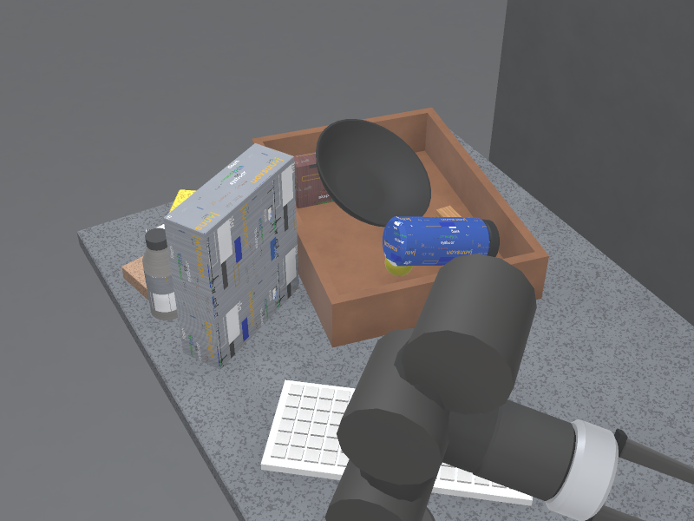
How far away does the jar at column 437, row 240 sit from the point where this was shot? In feet, please.

about 4.1 ft

The surface at column 286, row 121 or the bottle at column 159, row 276: which one is farther away from the camera?

the surface at column 286, row 121

Quick one: depth of the bowl at column 371, row 172? In feet, please.

about 4.7 ft

